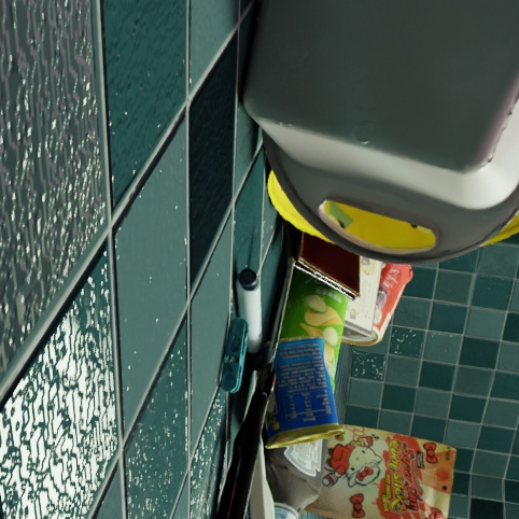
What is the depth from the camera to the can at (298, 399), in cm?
84.8
